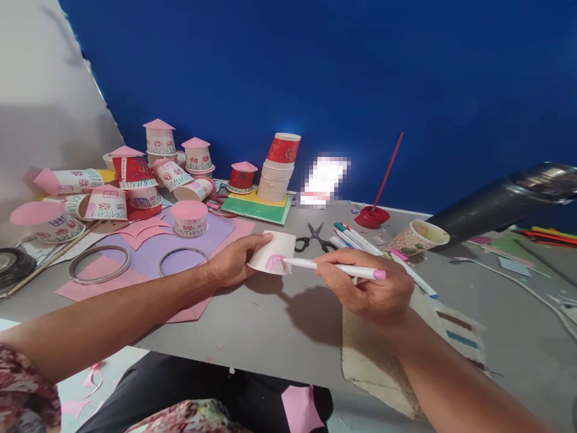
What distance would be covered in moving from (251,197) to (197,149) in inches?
7.74

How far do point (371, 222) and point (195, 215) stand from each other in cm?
41.1

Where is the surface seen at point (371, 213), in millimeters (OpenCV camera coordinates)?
(193, -8, 526)

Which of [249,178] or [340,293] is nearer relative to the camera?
[340,293]

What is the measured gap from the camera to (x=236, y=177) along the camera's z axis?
18.25 inches

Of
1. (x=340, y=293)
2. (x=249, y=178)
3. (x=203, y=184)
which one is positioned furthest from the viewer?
(x=249, y=178)

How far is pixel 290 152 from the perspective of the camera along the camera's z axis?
41.8 cm

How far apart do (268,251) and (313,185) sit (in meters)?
0.303

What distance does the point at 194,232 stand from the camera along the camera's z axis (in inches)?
13.56

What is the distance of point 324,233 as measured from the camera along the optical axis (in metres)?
0.463

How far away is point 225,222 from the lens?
0.395 meters

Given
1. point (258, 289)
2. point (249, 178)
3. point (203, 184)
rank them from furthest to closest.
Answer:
1. point (249, 178)
2. point (203, 184)
3. point (258, 289)

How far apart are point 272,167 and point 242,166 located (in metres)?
0.079

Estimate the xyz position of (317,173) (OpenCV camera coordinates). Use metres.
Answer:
(0.068, -0.145, 0.517)

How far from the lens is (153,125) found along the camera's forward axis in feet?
1.148

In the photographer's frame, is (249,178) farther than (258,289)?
Yes

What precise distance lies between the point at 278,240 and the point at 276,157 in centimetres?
25.5

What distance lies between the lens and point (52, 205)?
222 millimetres

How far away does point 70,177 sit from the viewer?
0.261m

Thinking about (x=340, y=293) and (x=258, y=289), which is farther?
(x=258, y=289)

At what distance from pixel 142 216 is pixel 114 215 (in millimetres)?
68

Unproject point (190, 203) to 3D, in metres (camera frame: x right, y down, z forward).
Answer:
(-0.179, -0.032, 0.324)

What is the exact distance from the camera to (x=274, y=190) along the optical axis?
1.539 feet
